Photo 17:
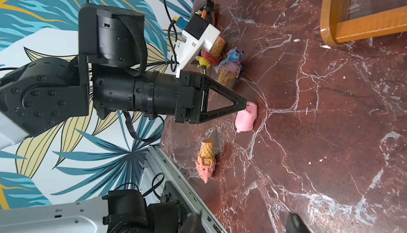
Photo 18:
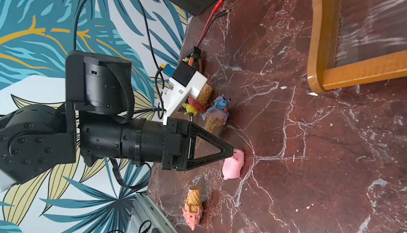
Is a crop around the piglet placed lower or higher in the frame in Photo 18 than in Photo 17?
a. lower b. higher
a. lower
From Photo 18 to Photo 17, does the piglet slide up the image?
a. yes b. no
a. yes
